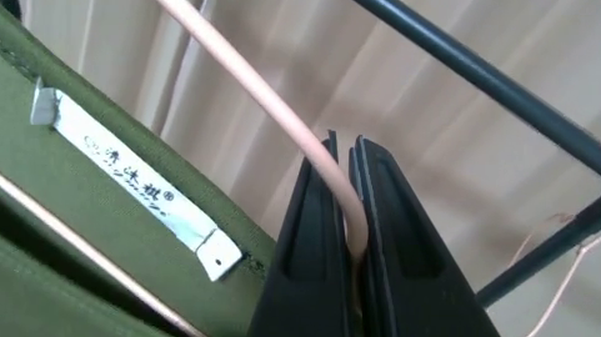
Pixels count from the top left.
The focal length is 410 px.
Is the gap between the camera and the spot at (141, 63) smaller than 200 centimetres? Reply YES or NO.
YES
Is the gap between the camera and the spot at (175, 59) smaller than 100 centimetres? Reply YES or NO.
YES
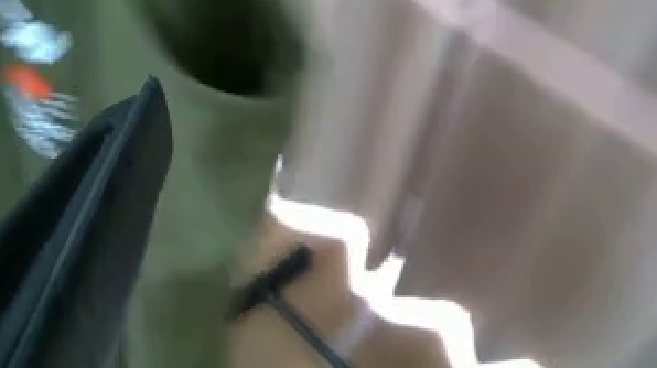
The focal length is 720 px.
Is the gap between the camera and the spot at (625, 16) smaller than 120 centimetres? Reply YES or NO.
YES
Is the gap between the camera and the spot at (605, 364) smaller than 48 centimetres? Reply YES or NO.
NO
